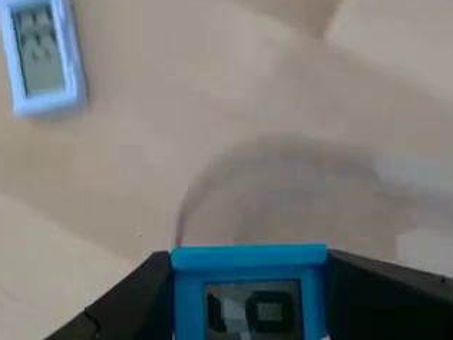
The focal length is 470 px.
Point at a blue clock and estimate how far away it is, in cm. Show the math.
Location: (33, 5)
Edge pixels: (6, 53), (76, 41)
Span in the image = √((76 - 6)² + (53 - 41)²) = 71 px
Actual span ≈ 3.5 cm
Depth = focal length · actual span / span in the image = 470 · 3.5 / 71 = 23.2 cm
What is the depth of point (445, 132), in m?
0.218
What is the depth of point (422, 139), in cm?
22.0
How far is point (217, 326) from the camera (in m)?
0.101
